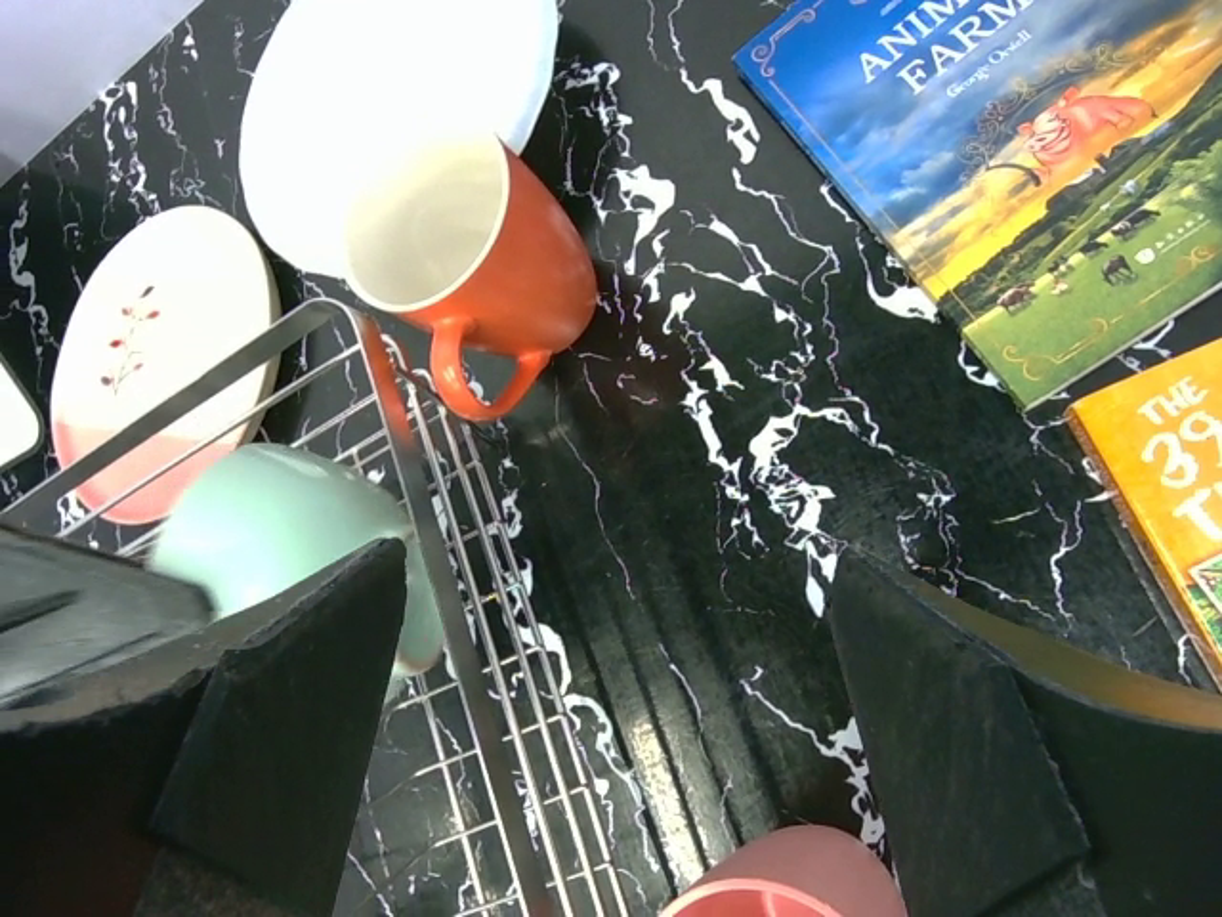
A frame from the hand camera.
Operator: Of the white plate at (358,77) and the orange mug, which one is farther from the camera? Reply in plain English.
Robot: Farther: the white plate
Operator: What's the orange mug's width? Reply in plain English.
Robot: Best guess: 4.1 inches.
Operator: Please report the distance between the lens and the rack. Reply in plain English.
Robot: I'd estimate 9.0 inches.
